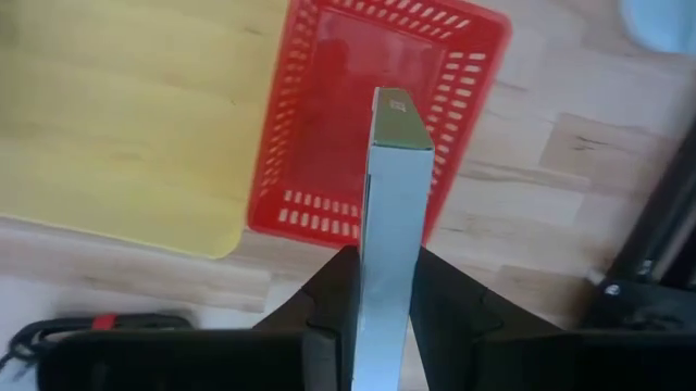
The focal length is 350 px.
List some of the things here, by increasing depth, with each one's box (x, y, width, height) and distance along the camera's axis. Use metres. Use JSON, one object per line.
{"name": "yellow tray", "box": [0, 0, 287, 257], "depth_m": 0.243}
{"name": "red plastic basket", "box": [248, 0, 263, 247], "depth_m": 0.263}

